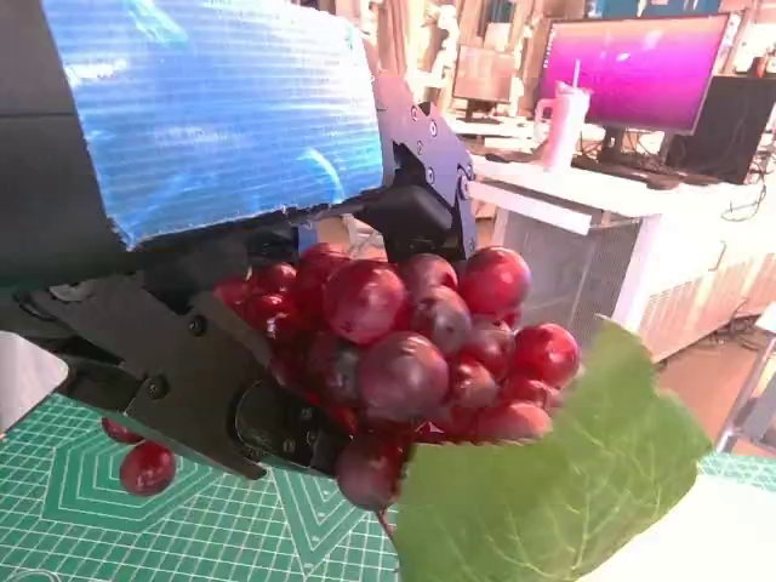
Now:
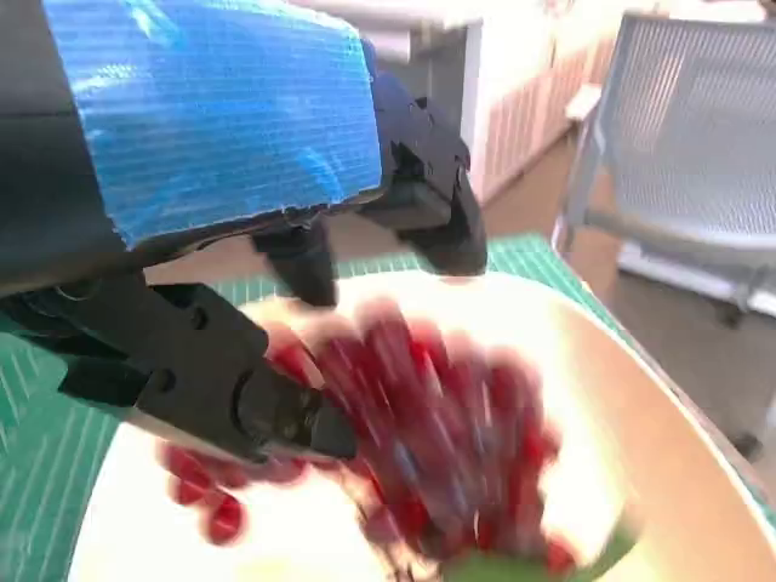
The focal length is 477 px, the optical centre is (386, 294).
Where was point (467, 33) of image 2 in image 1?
[643, 223]
